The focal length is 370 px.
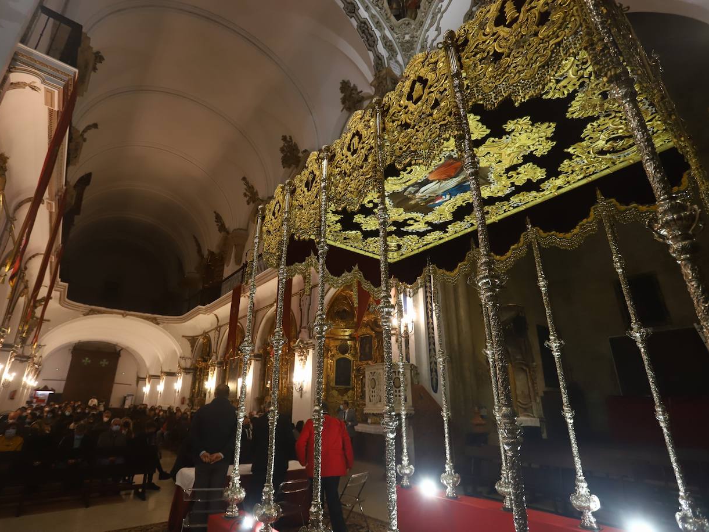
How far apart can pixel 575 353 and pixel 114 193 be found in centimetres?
1798

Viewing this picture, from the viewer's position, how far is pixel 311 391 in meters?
8.95

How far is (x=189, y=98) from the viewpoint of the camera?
430 inches

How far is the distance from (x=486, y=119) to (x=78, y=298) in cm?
2385

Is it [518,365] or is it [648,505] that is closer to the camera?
[648,505]

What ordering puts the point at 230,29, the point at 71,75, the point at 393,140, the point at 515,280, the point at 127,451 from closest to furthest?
the point at 393,140, the point at 71,75, the point at 127,451, the point at 230,29, the point at 515,280

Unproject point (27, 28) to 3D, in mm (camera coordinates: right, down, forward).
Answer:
(-3521, -2559, 3834)

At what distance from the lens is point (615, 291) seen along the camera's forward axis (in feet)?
30.6

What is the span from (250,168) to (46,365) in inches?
755

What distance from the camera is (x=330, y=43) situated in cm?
815

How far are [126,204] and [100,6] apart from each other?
11835 millimetres

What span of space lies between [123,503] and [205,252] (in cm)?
1265

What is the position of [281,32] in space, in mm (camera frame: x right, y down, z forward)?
(-1715, -5481, 8613)

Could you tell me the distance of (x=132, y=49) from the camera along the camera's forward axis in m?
8.82

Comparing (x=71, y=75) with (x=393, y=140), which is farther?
(x=71, y=75)

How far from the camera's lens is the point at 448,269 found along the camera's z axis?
5917mm

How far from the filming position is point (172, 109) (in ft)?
37.1

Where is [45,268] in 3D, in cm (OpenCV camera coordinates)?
(-603, 4, 696)

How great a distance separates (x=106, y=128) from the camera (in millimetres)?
11040

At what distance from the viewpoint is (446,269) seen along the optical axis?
234 inches

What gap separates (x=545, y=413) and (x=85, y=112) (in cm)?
1342

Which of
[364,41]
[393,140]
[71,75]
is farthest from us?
[364,41]

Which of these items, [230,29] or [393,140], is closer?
[393,140]
